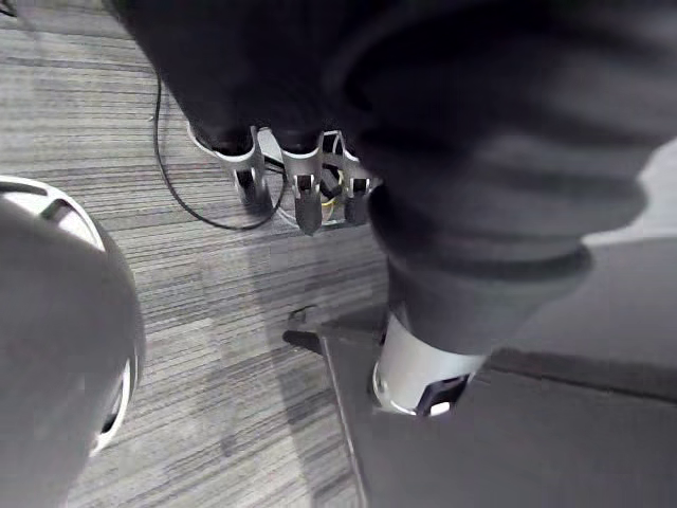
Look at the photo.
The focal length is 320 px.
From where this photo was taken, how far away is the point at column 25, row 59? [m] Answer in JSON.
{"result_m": 0.465}
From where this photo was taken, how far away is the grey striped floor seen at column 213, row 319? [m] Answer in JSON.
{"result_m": 0.566}
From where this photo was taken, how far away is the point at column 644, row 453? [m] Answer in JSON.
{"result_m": 0.137}
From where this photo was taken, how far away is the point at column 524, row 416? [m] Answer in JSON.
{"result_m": 0.184}
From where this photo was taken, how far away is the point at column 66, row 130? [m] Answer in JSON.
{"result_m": 0.485}
